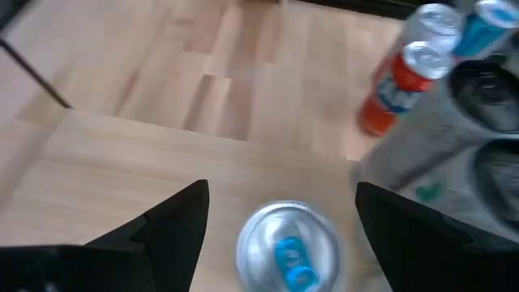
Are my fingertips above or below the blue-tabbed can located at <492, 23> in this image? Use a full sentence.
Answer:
In the image, the fingertips are below the blue-tabbed can located at <492, 23>.
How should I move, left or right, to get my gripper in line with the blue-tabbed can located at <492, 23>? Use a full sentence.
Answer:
Relative to the end effector, the blue-tabbed can located at <492, 23> falls on the right.
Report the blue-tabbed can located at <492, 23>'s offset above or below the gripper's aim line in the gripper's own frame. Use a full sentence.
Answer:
The up/down offset of the blue-tabbed can located at <492, 23> from the tool axis, in the tool frame, is 8.3 centimeters up.
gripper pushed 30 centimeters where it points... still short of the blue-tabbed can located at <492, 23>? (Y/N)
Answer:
N
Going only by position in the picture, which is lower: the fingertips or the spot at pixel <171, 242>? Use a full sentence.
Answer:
The spot at pixel <171, 242> is lower in the picture.
